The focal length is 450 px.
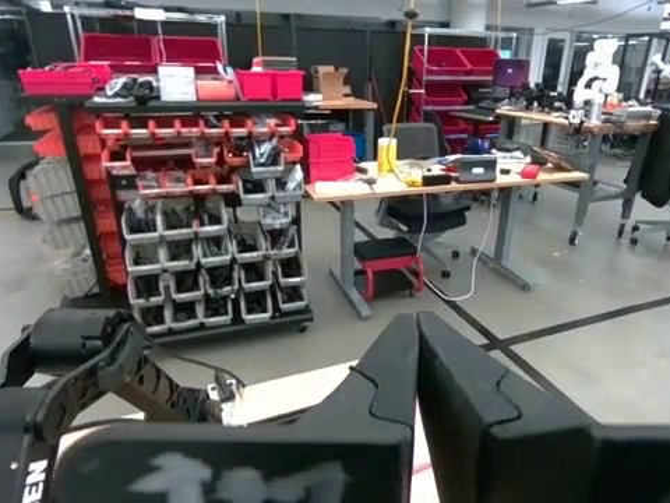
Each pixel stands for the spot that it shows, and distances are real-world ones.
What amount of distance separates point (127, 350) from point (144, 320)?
2016 millimetres

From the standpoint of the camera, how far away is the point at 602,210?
172.21 inches

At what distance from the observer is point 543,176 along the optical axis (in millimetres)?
2676

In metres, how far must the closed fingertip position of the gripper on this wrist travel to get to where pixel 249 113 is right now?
2.141

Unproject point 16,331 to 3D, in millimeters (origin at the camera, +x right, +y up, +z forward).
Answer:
(-1739, -440, 2586)

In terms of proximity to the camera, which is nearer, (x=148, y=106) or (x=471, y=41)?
(x=148, y=106)

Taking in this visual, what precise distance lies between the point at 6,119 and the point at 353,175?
5333 millimetres

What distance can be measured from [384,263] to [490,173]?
0.809 metres

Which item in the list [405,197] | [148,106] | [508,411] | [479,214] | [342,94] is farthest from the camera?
[342,94]

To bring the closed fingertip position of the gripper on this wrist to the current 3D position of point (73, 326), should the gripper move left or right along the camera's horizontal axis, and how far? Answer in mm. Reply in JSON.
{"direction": "left", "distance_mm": 249}

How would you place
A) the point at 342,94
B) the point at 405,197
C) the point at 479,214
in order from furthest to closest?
the point at 342,94 > the point at 479,214 > the point at 405,197

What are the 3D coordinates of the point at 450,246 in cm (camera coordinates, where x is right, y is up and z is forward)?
(91.1, 3.8, 349.8)

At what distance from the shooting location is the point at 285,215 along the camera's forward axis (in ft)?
7.453

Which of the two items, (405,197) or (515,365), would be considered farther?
(405,197)

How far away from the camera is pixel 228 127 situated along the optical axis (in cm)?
207.7

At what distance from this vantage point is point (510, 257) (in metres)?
3.421

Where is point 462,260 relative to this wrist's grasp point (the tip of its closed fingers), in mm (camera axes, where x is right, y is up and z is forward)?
(947, -50, 3232)

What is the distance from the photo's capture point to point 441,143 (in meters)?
3.145

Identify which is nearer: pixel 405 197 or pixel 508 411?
pixel 508 411

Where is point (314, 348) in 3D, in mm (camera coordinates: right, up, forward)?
(-102, -511, 2391)

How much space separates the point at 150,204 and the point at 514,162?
7.029 ft

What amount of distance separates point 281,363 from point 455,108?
3821 millimetres

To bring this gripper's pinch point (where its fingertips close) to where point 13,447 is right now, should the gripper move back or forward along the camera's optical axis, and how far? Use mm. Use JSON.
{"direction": "forward", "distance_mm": 224}

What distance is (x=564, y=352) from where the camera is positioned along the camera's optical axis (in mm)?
2332

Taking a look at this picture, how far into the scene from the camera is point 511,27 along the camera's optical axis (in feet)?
16.937

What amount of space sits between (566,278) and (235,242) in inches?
90.59

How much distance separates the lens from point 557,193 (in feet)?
16.207
